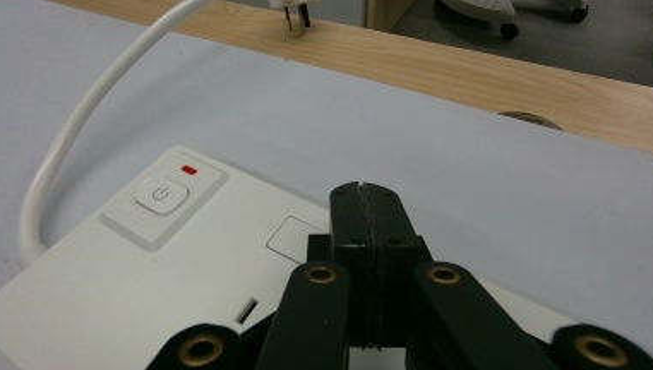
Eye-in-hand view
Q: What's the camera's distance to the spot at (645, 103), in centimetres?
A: approximately 22.8 centimetres
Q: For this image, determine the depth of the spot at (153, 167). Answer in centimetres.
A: approximately 14.1 centimetres
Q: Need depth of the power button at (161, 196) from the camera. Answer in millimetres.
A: approximately 129 millimetres
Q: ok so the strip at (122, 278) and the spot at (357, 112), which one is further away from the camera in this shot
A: the spot at (357, 112)
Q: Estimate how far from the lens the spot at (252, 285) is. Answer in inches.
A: approximately 4.2 inches
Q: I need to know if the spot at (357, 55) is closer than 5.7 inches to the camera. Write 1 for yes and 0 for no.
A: 0
